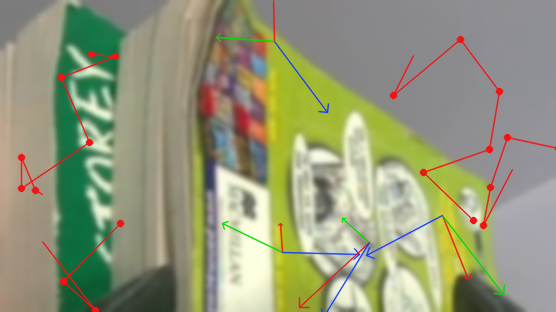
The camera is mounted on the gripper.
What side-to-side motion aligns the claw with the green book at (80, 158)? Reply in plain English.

Centering the tool tip on the green book at (80, 158) calls for a sideways translation of 65 mm to the left.

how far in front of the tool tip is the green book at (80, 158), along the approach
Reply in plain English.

The forward offset of the green book at (80, 158) from the gripper's fingertips along the gripper's pointing direction is 39 mm.

